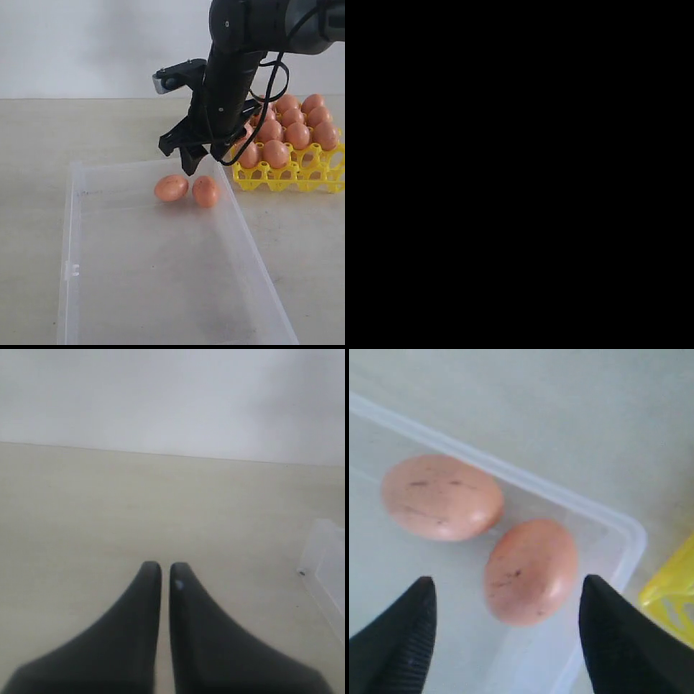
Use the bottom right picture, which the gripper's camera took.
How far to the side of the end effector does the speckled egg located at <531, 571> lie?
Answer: The left/right displacement of the speckled egg located at <531, 571> relative to the tool tip is 1.0cm to the right.
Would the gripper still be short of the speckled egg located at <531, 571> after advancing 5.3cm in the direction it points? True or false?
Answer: false
